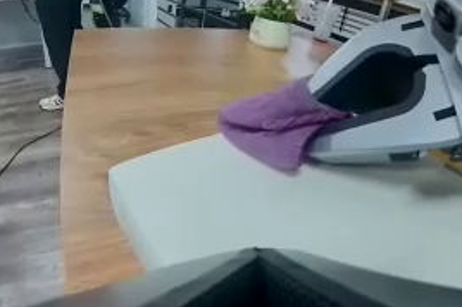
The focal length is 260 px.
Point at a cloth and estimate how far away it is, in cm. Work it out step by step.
Pixel: (285, 130)
Endpoints: (245, 153), (308, 91)
Apparent size = √((308 - 245)² + (153 - 91)²) = 88 px
Physical size ≈ 5.7 cm
Distance = focal length · physical size / apparent size = 260 · 5.7 / 88 = 16.8 cm
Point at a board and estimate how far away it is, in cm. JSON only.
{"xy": [362, 207], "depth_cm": 14.7}
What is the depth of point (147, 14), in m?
3.311
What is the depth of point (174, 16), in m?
3.460
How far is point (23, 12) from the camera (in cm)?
221.3
